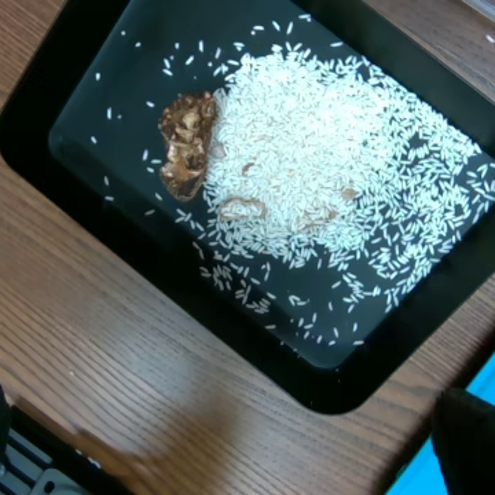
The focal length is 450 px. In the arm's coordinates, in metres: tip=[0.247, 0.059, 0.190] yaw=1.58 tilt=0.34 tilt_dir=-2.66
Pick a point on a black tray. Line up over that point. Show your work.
Black tray: at (333, 377)
Spot straight below the gripper: (271, 257)
Offset right in the image ≈ 0.042 m
Offset up in the image ≈ -0.076 m
Image right, in the arm's axes = (cos(yaw), sin(yaw)) = (cos(1.58), sin(1.58)) = (-0.009, 1.000)
Image up, in the arm's axes = (-sin(yaw), cos(yaw)) = (-1.000, -0.009)
Move = offset right × image right + offset up × image up = 0.042 × (-0.009, 1.000) + (-0.076) × (-1.000, -0.009) = (0.076, 0.043) m
Goal = tip + move = (0.247, 0.059) + (0.076, 0.043) = (0.323, 0.102) m
Length of the move = √(0.076² + 0.043²) = 0.087 m
Lined up already (within 0.02 m)? 0.087 ≥ 0.02, so no
